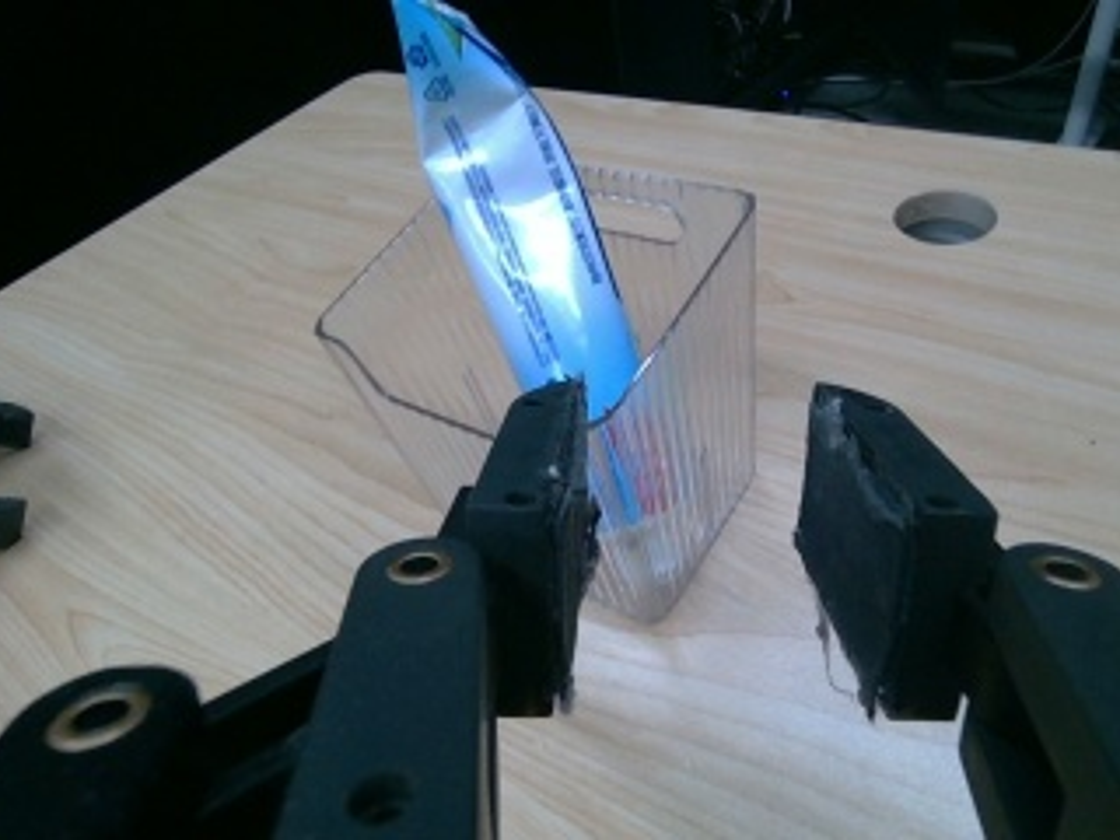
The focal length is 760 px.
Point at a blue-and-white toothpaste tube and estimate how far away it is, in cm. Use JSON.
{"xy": [495, 159], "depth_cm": 23.4}
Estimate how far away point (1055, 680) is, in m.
0.058
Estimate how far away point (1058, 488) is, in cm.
26.7
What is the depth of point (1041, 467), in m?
0.274
